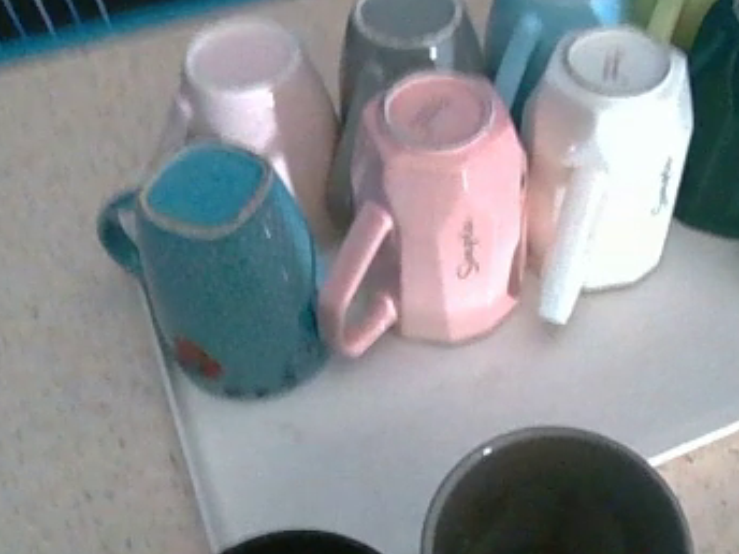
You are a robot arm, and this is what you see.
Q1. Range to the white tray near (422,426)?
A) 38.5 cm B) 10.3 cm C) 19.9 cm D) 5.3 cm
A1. A

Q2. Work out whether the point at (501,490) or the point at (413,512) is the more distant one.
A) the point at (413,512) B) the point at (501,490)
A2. A

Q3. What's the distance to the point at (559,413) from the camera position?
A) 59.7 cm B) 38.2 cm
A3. B

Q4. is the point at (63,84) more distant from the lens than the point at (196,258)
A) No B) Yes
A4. B

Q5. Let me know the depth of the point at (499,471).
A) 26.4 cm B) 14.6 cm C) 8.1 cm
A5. A

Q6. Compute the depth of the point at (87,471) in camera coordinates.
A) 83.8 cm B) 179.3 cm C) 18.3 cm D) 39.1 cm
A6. D

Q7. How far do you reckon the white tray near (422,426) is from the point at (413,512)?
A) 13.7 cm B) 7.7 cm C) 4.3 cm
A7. C

